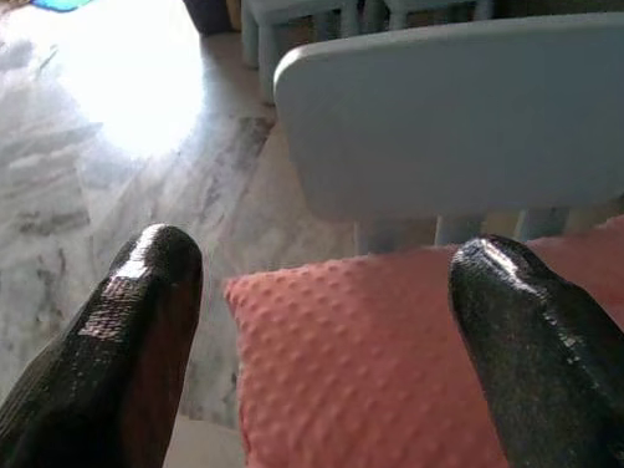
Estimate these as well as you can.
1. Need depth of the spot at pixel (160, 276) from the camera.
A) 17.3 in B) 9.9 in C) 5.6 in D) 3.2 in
D) 3.2 in
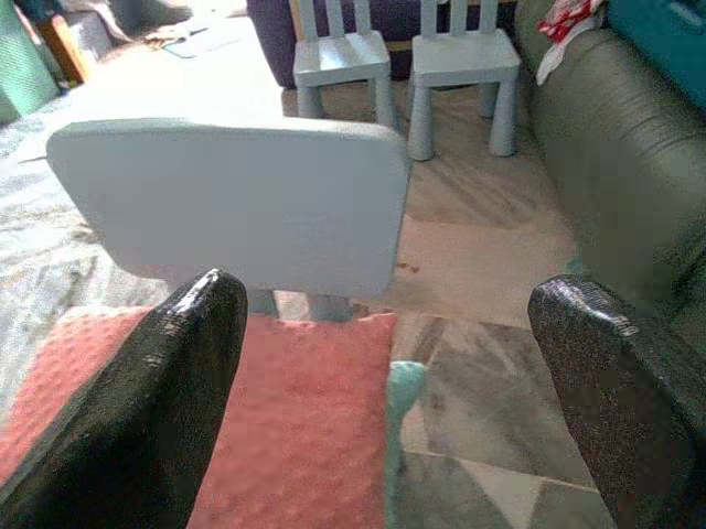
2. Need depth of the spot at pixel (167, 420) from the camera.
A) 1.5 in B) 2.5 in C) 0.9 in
B) 2.5 in
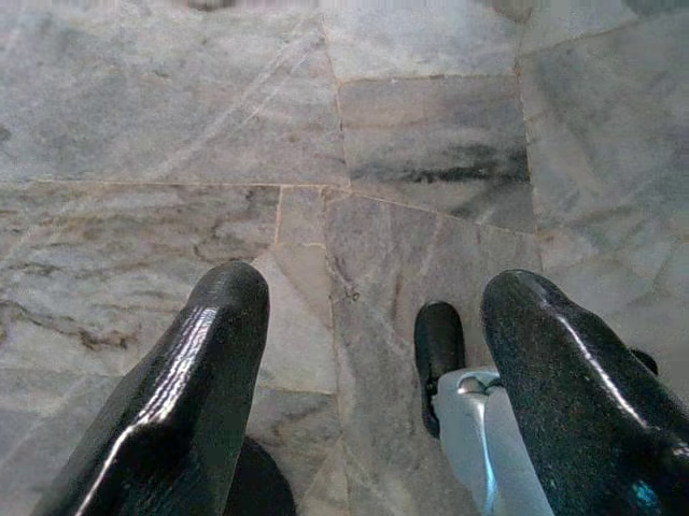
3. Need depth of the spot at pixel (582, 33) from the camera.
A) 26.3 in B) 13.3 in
A) 26.3 in
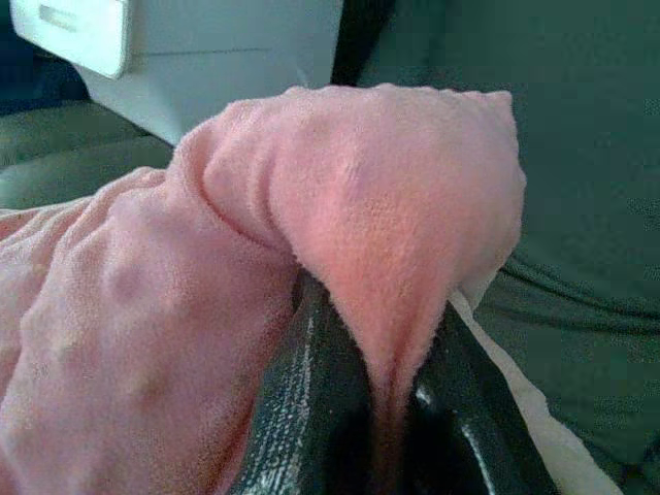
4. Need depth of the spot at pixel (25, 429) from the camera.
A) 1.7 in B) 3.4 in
B) 3.4 in
